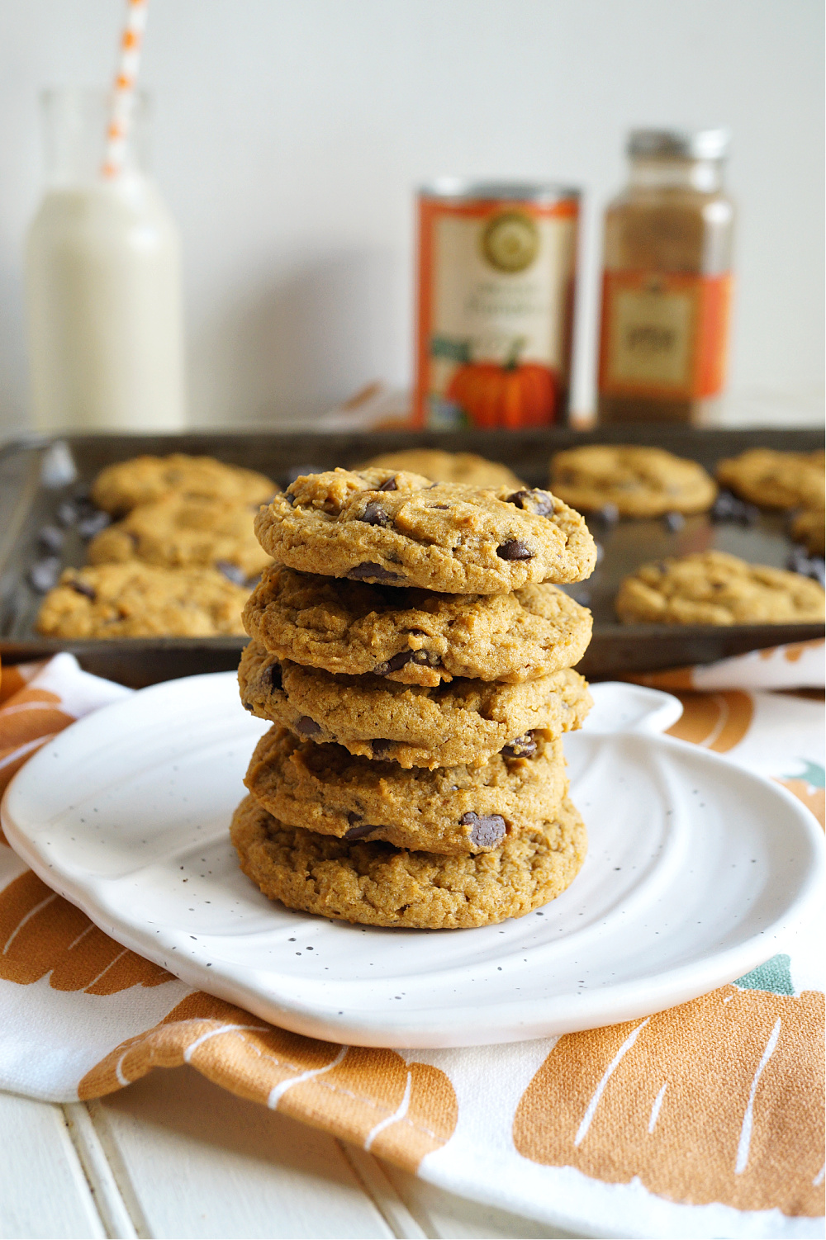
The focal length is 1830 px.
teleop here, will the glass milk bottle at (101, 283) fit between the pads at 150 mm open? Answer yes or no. yes
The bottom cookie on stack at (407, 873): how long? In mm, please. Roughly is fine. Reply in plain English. That's around 83 mm.
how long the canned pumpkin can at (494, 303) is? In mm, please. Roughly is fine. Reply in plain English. Around 105 mm long.
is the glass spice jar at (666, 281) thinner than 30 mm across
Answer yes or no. no
